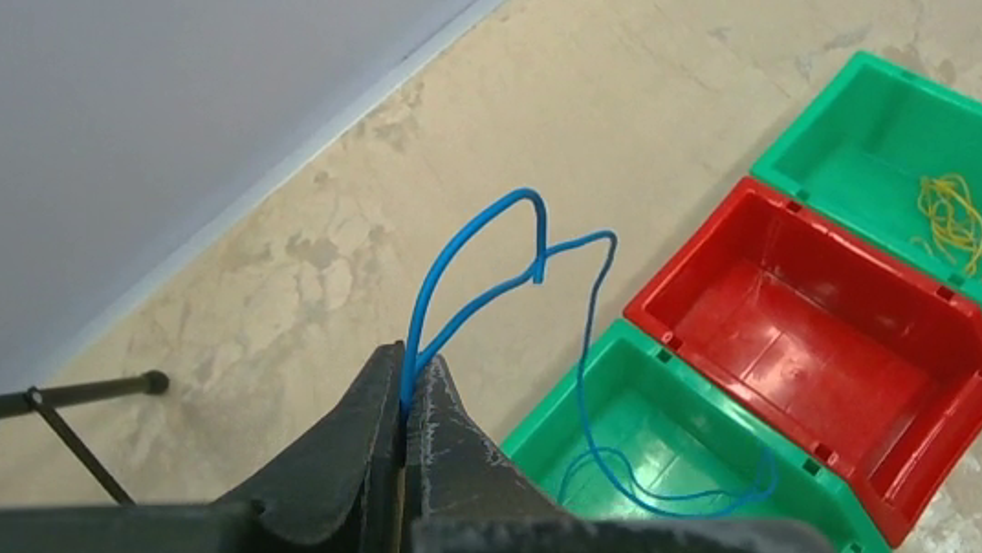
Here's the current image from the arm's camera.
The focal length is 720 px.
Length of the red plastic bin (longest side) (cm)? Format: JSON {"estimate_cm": 18.0}
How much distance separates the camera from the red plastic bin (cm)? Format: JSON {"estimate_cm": 44.3}
